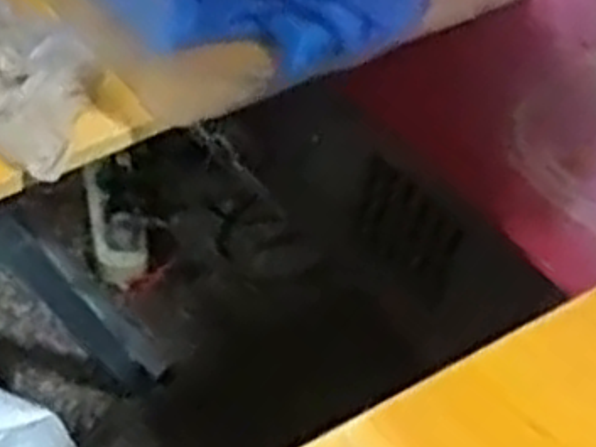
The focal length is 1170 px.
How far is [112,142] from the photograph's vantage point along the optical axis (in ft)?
2.04

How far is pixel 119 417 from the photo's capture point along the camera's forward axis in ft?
3.95

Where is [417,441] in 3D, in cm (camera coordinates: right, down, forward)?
(5.2, 9.7, 53.5)

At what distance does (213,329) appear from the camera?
1239 millimetres

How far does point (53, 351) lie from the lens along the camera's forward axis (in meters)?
1.23

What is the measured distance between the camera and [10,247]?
0.88 metres

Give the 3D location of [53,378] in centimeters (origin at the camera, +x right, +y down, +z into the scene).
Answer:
(-25.0, 15.8, 117.3)

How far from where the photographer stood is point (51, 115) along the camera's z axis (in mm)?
611

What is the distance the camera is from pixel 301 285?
1216mm

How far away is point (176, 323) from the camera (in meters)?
1.25

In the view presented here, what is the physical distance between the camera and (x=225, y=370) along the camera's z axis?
121.0 centimetres

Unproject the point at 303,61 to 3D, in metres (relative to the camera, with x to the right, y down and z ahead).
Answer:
(0.000, -0.090, 0.676)
